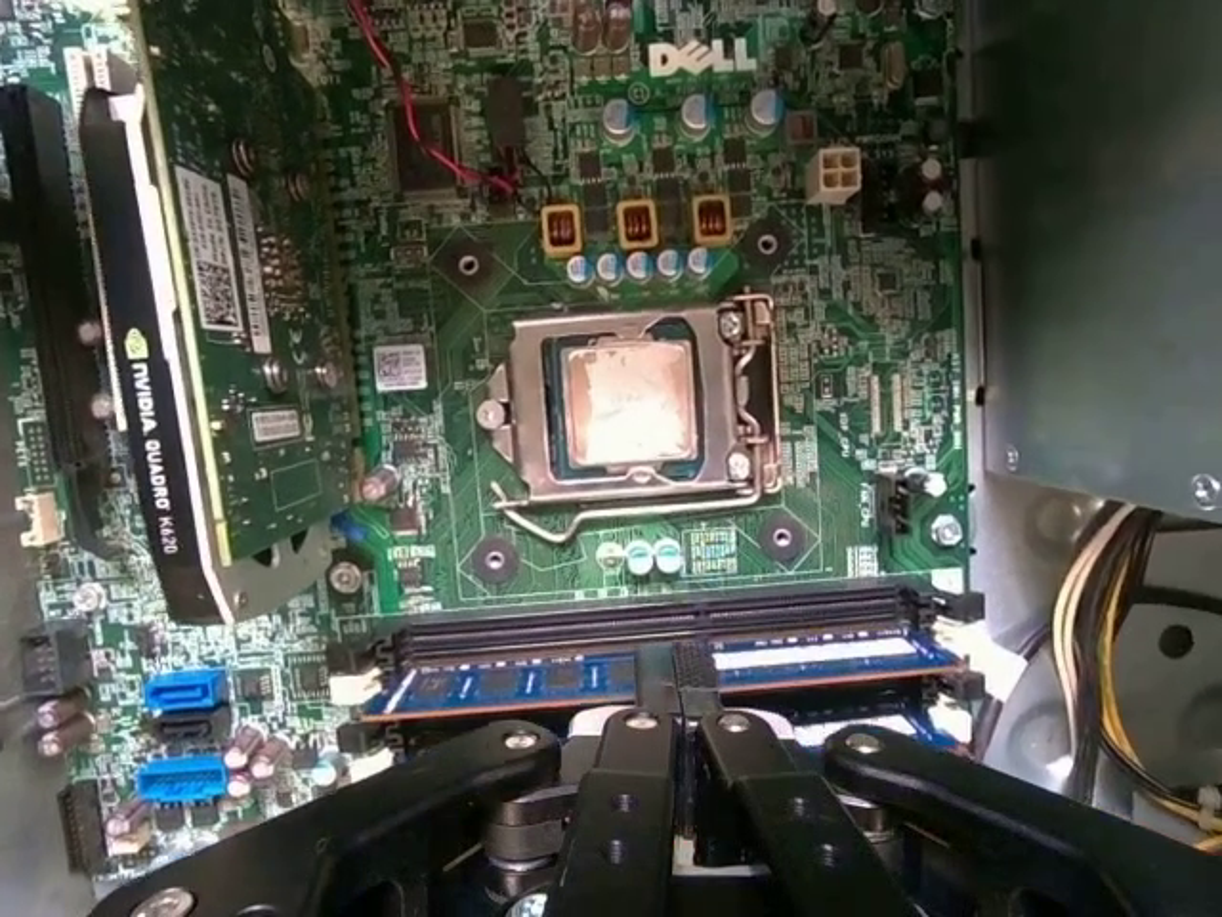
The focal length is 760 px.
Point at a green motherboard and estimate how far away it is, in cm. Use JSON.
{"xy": [566, 297], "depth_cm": 18.9}
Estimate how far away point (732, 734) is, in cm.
11.8
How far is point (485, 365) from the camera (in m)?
0.19
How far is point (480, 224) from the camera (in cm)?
18.8
